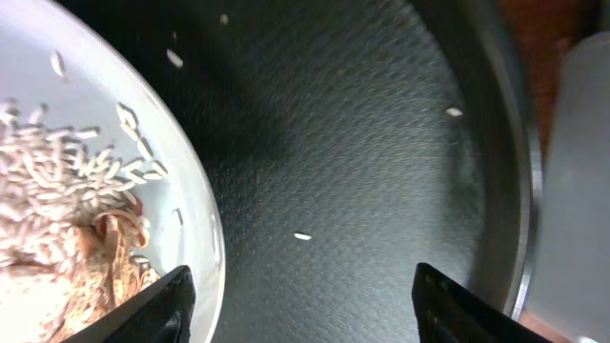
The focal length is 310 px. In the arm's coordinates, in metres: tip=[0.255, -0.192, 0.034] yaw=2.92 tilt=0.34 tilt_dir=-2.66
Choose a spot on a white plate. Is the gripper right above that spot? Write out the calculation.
White plate: pixel (41, 30)
Spot straight below the gripper: (277, 226)
Error right in the image ≈ -0.073 m
Error up in the image ≈ 0.075 m
Image right, in the arm's axes = (cos(yaw), sin(yaw)) = (cos(2.92), sin(2.92)) = (-0.976, 0.220)
Image up, in the arm's axes = (-sin(yaw), cos(yaw)) = (-0.220, -0.976)
Move = error right × image right + error up × image up = -0.073 × (-0.976, 0.220) + 0.075 × (-0.220, -0.976) = (0.055, -0.089) m
New position = tip + move = (0.255, -0.192) + (0.055, -0.089) = (0.310, -0.281) m
Length of the move = √(0.055² + (-0.089)²) = 0.105 m
Lined up (within 0.02 m)? 0.105 ≥ 0.02, so no
